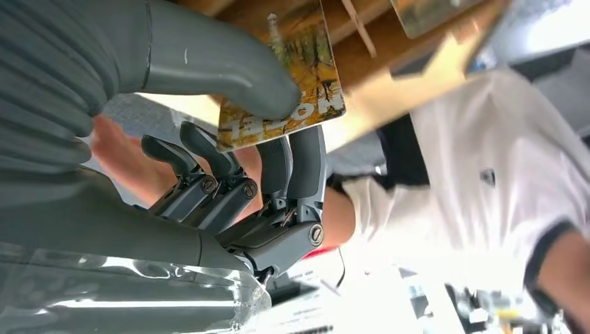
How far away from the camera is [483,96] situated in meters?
0.54

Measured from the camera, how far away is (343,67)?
0.18m

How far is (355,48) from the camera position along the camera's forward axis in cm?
17.9

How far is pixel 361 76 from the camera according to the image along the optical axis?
17.5 cm
